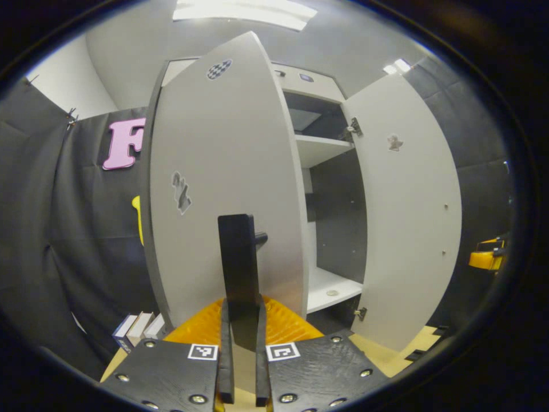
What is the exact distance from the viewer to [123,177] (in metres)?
0.562

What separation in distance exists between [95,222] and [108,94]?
6.102 feet

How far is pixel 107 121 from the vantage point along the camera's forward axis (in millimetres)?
511

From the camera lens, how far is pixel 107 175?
0.518m

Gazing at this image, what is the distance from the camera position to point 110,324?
17.07 inches

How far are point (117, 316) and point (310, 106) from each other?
49.36 inches

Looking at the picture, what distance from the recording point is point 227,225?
120 mm

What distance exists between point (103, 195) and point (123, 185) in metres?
0.107

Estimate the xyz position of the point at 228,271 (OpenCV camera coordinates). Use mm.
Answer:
(-31, 53, 118)

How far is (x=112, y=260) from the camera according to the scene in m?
0.509

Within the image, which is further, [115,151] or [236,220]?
[115,151]

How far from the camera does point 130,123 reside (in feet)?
1.869

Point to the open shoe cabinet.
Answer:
(326, 171)

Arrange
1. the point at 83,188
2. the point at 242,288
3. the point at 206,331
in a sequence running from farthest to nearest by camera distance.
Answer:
the point at 83,188, the point at 242,288, the point at 206,331

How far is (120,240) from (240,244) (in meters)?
0.751

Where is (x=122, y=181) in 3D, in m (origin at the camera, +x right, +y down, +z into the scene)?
(-0.620, -0.122, 0.560)

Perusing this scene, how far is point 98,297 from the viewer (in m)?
0.429

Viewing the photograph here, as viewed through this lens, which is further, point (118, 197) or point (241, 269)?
point (118, 197)
